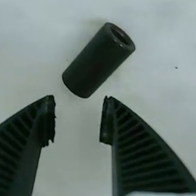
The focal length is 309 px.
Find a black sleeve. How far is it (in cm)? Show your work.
Position in the image: (97, 62)
Edges: (68, 89), (125, 31)
Span in pixels = sqrt((125 - 68)**2 + (89 - 31)**2) = 81 px
Real span ~ 4.2 cm
Depth = focal length * real span / span in pixels = 309 * 4.2 / 81 = 16.0 cm
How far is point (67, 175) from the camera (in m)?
0.190
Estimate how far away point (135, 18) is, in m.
0.146
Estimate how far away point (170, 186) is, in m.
0.087
